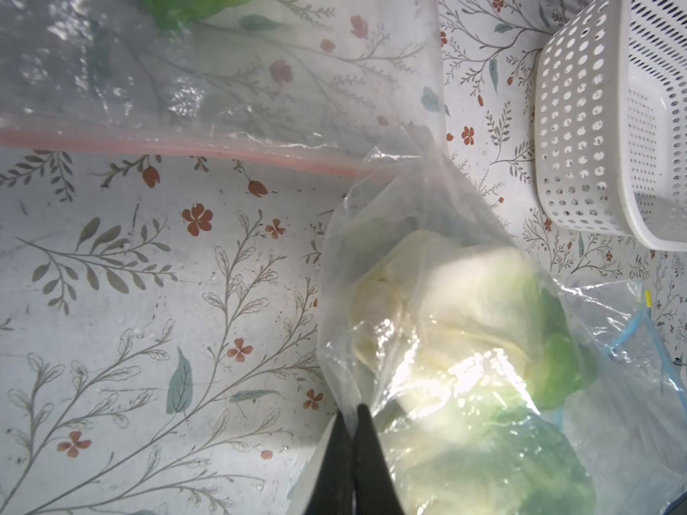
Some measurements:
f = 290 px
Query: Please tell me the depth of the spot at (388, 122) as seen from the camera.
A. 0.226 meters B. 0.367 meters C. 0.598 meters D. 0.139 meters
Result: A. 0.226 meters
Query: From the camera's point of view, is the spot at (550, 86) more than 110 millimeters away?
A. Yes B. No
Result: A. Yes
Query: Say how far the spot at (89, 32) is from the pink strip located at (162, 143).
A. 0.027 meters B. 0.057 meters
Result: B. 0.057 meters
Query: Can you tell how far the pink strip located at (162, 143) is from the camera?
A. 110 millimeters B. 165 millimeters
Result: B. 165 millimeters
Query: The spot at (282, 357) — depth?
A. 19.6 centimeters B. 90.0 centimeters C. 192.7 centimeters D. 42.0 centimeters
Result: A. 19.6 centimeters
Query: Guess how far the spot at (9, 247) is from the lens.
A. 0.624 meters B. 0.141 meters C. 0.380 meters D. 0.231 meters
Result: B. 0.141 meters
